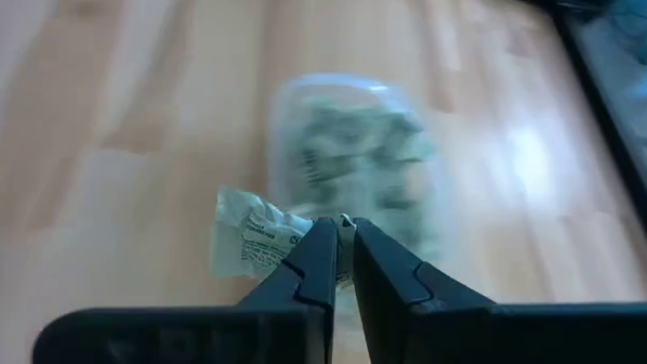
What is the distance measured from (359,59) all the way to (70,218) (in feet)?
0.756

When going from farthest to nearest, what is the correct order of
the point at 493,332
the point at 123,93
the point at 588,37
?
the point at 588,37
the point at 123,93
the point at 493,332

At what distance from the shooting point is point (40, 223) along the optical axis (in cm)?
16.6

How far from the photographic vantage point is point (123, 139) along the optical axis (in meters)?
0.197

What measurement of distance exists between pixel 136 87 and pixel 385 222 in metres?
0.170

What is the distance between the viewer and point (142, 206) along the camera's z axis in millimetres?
186

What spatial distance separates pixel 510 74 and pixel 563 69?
0.093 meters

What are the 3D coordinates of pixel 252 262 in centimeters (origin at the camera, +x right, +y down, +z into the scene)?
(-2.7, 3.0, 13.1)

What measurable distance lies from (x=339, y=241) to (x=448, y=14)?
0.352 m

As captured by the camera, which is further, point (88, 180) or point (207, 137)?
point (207, 137)

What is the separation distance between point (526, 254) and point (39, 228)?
306mm

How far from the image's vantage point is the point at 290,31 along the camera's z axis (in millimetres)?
278

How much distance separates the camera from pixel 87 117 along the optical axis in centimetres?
19.5

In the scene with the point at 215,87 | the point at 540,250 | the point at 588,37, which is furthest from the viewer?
the point at 588,37

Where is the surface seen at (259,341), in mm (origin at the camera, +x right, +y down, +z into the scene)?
(-6, 16, 35)

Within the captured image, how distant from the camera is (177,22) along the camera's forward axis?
0.245 m

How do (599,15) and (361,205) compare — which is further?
(599,15)

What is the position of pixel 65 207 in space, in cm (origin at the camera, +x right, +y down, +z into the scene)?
(-13.0, 1.3, 17.3)

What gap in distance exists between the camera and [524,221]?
0.277 meters

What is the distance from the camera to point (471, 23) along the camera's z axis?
375 mm

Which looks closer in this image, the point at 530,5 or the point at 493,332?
the point at 493,332

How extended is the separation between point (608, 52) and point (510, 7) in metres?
0.128

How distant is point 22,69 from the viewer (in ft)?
0.635
